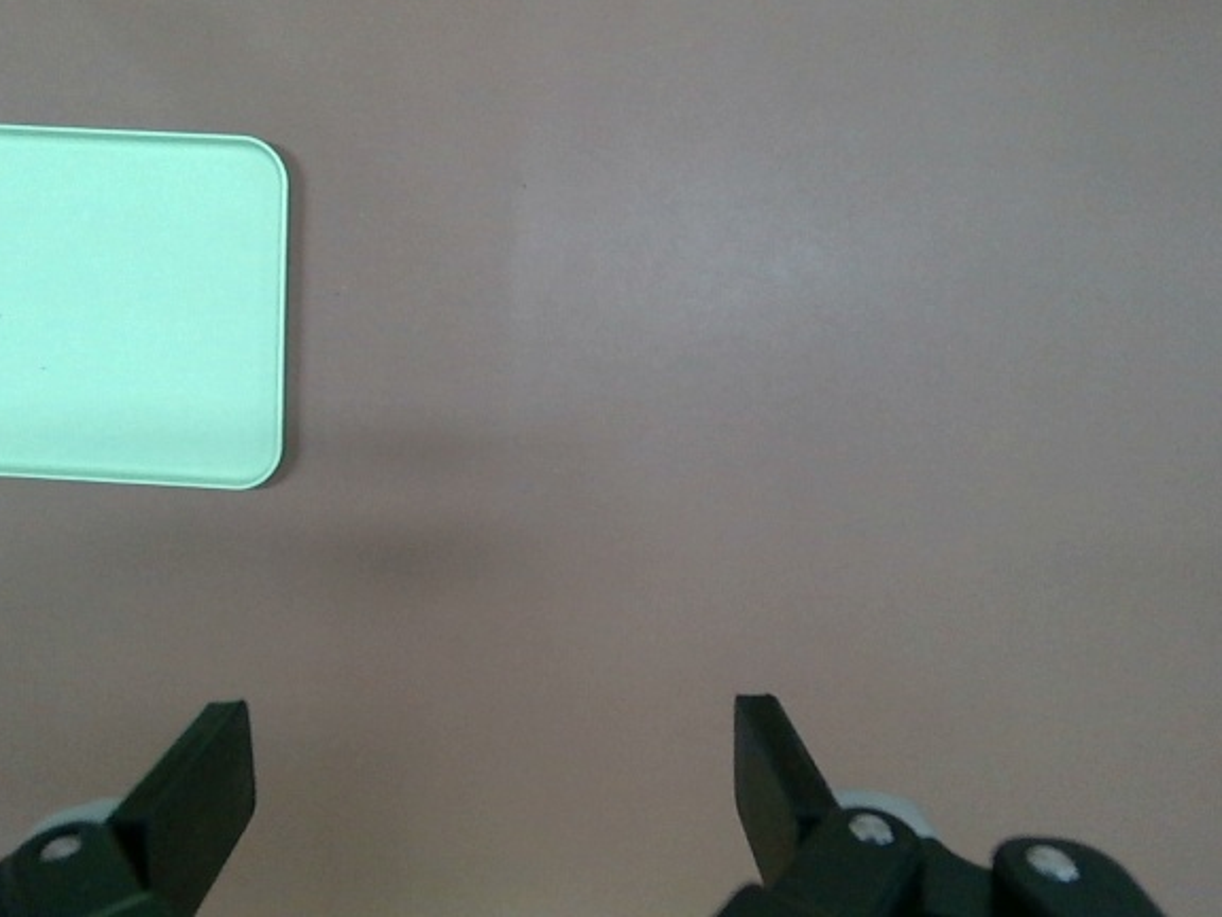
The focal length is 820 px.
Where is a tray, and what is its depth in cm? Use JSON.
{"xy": [73, 285], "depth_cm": 62.6}
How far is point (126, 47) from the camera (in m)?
0.609
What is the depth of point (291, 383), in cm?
63.4
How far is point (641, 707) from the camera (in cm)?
65.5
